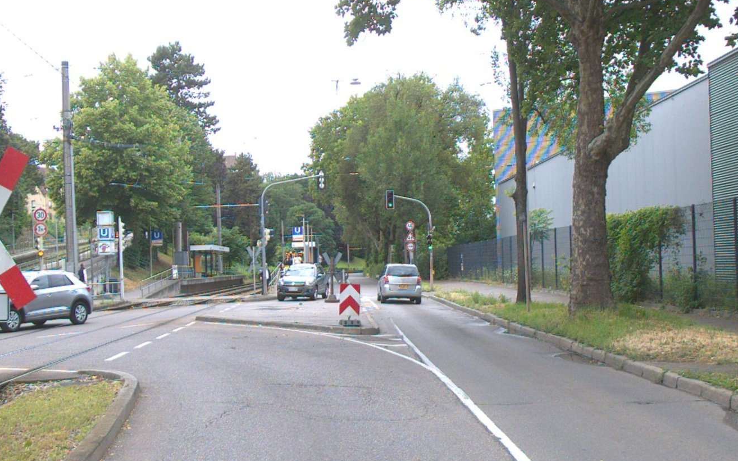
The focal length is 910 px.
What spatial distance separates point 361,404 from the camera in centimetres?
1011

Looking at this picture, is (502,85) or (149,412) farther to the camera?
(502,85)

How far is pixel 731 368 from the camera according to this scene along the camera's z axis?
12496 mm

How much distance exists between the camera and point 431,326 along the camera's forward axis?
24.0 meters

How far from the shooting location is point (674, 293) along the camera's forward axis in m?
25.3

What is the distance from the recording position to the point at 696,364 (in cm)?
1311

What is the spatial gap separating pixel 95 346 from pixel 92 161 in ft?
133

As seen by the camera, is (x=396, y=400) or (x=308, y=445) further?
(x=396, y=400)

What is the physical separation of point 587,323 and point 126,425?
11750 mm

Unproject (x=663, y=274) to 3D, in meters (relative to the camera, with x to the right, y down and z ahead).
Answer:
(8.37, 1.18, 25.86)

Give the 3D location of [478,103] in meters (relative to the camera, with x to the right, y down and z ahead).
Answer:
(9.13, -10.09, 75.85)

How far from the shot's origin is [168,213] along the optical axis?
6138 cm

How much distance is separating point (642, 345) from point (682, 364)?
1704 millimetres

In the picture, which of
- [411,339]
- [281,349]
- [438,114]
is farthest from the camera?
[438,114]

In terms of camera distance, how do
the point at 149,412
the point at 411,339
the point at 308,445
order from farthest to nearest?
the point at 411,339
the point at 149,412
the point at 308,445

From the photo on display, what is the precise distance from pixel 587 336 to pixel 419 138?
57.2 m

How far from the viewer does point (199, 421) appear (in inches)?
351

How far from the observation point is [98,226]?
6017cm

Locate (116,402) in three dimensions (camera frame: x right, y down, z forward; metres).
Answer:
(-2.59, 1.69, 9.24)

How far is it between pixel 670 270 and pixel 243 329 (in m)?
11.9

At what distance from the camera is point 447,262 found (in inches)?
3015

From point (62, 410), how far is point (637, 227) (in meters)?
21.4

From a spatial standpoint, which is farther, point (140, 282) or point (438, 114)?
point (438, 114)
